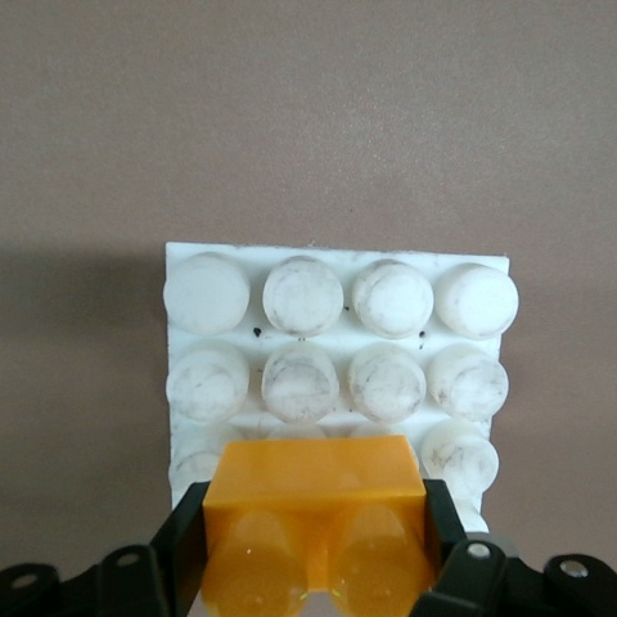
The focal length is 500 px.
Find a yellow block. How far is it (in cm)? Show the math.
Pixel: (318, 501)
Endpoints: (205, 526), (426, 526)
Size in pixels = 426 - 205 = 221 px
True size ≈ 6.0 cm
Distance from the camera = focal length · true size / size in pixels = 500 · 6.0 / 221 = 13.6 cm
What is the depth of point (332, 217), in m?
0.185
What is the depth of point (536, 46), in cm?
18.4
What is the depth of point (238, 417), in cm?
18.1
